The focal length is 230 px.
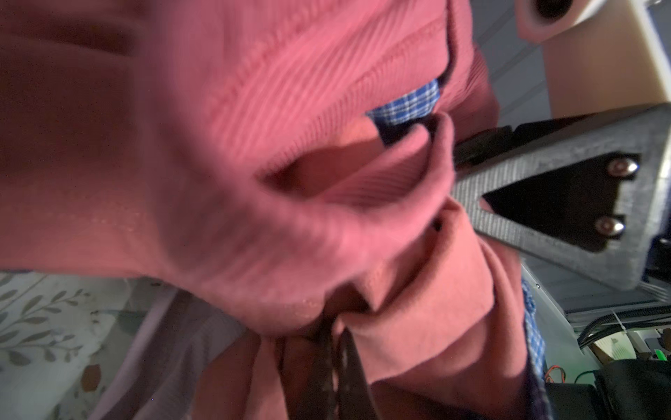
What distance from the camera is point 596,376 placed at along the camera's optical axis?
271 mm

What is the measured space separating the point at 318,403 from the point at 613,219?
0.423ft

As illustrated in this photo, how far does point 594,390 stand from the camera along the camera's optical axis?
0.879ft

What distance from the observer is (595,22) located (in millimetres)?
101

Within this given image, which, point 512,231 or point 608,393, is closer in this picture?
point 512,231

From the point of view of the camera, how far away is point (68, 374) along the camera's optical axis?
0.101 meters

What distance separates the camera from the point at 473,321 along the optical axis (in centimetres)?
9.1

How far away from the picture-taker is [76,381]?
102 millimetres

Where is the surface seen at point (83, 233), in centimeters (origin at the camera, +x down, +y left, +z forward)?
(0.6, 6.7, 6.2)

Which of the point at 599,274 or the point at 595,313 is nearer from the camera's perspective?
the point at 599,274

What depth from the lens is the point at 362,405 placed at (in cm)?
6.1

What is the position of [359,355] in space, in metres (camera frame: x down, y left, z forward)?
(0.050, -0.009, 0.086)

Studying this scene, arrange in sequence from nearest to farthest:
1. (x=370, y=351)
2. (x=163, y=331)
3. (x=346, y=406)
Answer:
(x=346, y=406)
(x=370, y=351)
(x=163, y=331)

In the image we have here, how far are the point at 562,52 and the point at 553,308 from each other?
64.1cm

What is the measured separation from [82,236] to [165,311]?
7.2 centimetres

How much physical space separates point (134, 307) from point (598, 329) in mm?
830

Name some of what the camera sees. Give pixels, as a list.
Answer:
- cloth (418, 319)

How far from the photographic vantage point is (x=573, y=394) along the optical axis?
0.919 feet
